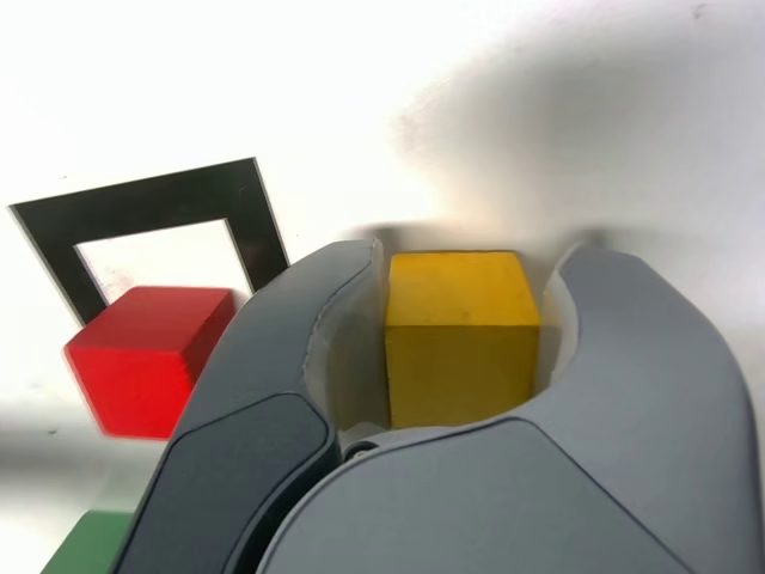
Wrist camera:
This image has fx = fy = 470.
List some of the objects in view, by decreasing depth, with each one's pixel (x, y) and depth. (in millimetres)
- green cube: [93, 542], 244 mm
- red cube: [138, 364], 144 mm

